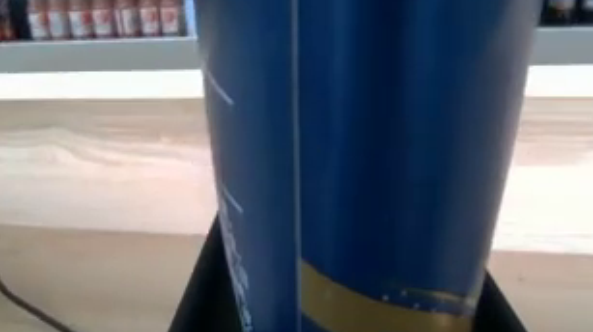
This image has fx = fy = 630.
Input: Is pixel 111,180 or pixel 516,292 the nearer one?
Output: pixel 516,292
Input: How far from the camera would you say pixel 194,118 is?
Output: 49 cm
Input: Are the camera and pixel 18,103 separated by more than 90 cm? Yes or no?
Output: no
